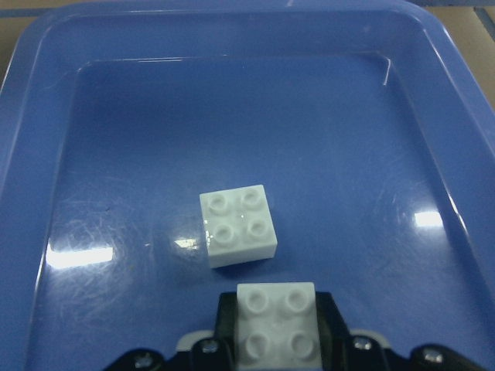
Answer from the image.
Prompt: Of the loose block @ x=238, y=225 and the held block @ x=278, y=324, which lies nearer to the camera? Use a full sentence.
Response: The nearer to the camera, of the loose block @ x=238, y=225 and the held block @ x=278, y=324, is the held block.

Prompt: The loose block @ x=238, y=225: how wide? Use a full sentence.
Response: A gripper closing on the loose block @ x=238, y=225 needs an opening of about 3.1 centimetres.

